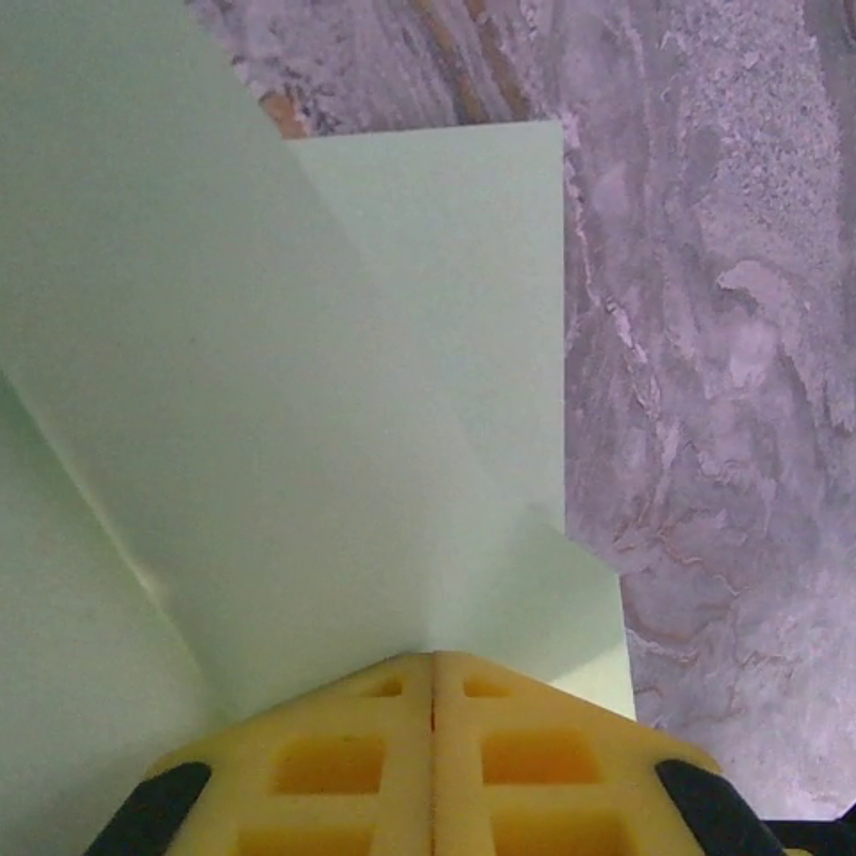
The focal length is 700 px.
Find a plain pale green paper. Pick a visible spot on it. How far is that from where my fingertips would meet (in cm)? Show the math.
Where the fingertips would meet: pixel (428, 692), depth ≈ 9.3 cm
Plain pale green paper: pixel (143, 257), depth ≈ 5.9 cm
Ahead = object depth − fingertip depth = 5.9 − 9.3 = -3.4 cm
Right of the fingertips ≈ -2.4 cm
Down from the fingertips ≈ -4.9 cm
Straight-line distance = √(ahead² + right² + down²) = √((-3.4)² + (-2.4)² + (-4.9)²) = 6.4 cm
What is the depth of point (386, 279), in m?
0.078
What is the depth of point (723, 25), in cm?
11.8
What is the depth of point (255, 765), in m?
0.063
